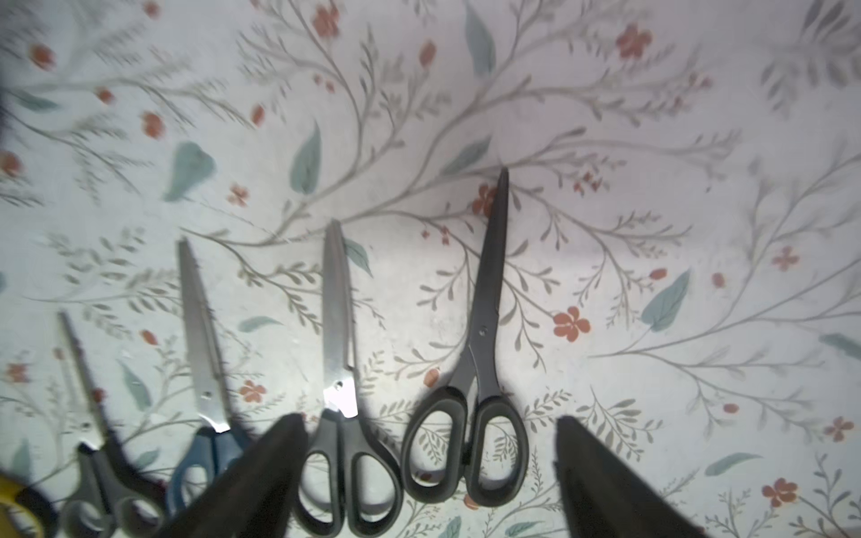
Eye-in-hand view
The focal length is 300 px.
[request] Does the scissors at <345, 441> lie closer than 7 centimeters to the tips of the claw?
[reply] nope
